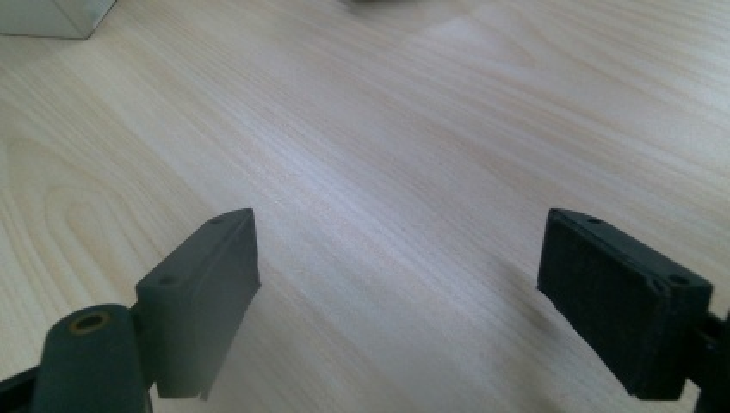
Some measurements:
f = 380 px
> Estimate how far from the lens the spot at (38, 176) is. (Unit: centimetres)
14.7 centimetres.
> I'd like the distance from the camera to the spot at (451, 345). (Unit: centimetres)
10.7 centimetres.
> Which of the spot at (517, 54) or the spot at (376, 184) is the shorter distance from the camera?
The spot at (376, 184).
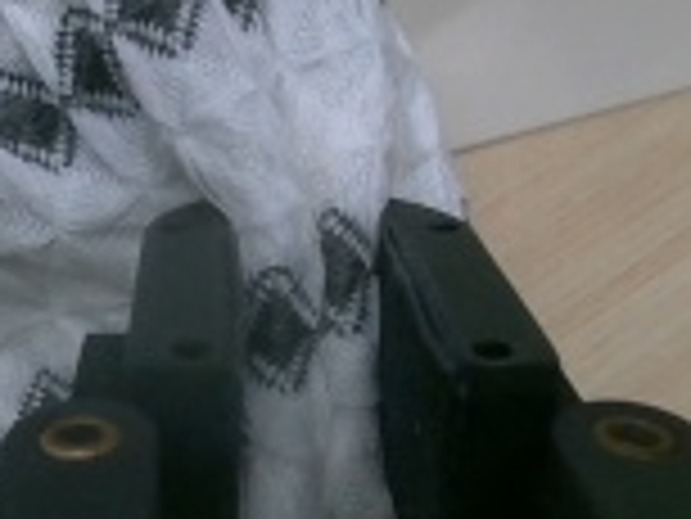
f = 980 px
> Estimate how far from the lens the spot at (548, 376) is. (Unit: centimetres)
7.9 centimetres.
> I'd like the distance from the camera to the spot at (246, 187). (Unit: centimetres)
9.3 centimetres.
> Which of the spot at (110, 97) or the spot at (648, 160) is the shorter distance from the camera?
The spot at (110, 97).
